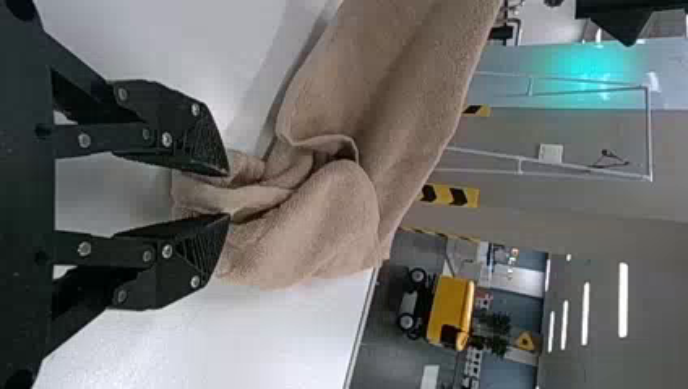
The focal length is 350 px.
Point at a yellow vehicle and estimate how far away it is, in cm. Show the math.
Pixel: (435, 310)
Endpoints: (429, 340), (446, 276)
Size in pixels = √((446 − 429)² + (340 − 276)²) = 66 px
Physical size ≈ 71.7 cm
Distance = focal length × physical size / size in pixels = 350 × 71.7 / 66 = 380.2 cm
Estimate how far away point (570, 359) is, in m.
7.899
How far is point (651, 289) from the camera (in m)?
4.380
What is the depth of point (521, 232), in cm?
232.7
